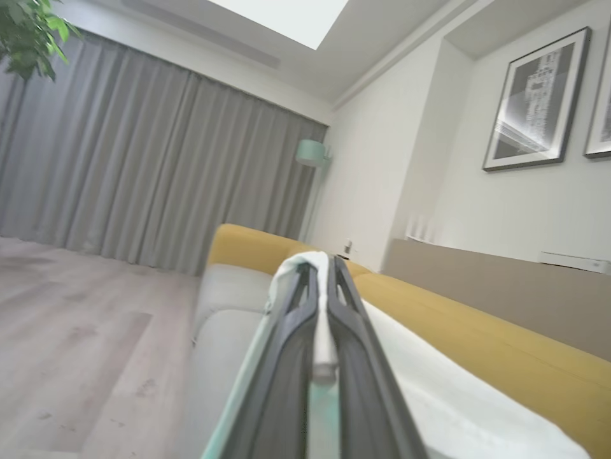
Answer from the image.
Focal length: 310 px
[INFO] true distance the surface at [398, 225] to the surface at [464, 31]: 1.18m
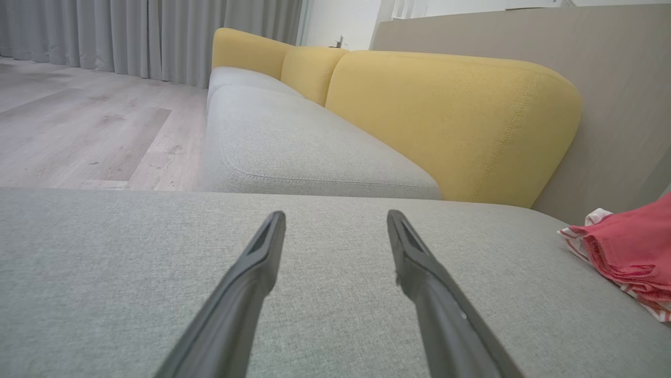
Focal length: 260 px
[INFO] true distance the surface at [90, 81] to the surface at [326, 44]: 2.04m
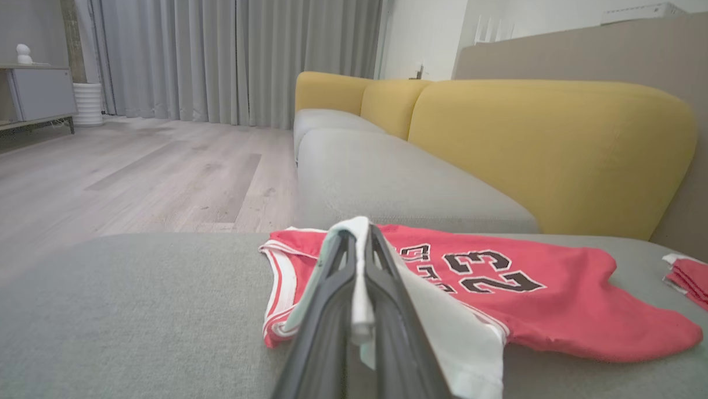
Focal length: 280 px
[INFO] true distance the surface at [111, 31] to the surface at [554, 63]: 3.80m
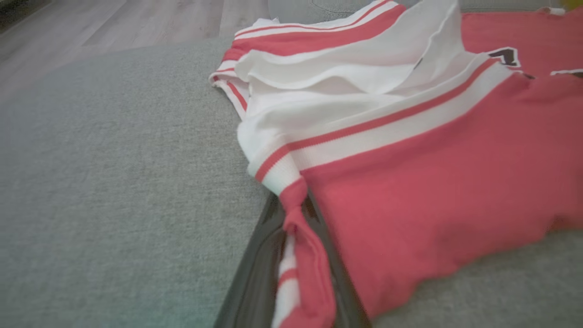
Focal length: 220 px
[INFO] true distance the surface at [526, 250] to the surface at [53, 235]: 0.19m
